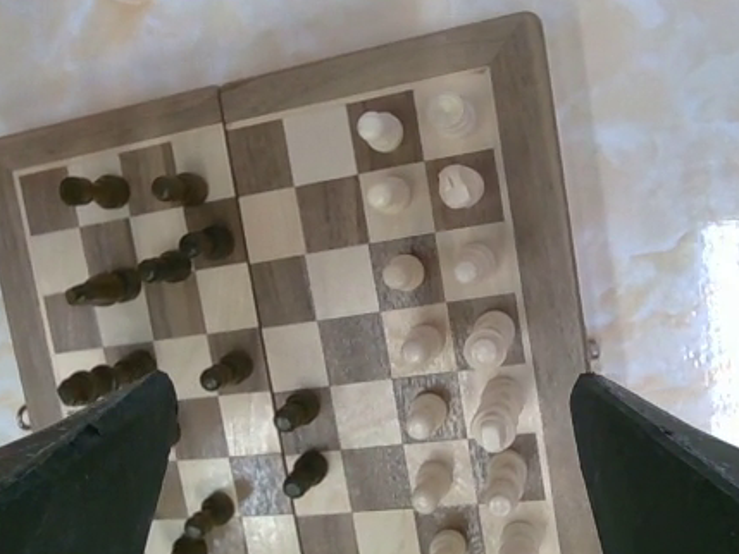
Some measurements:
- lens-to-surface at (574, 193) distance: 298 mm
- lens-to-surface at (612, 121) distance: 291 mm
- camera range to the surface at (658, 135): 286 mm
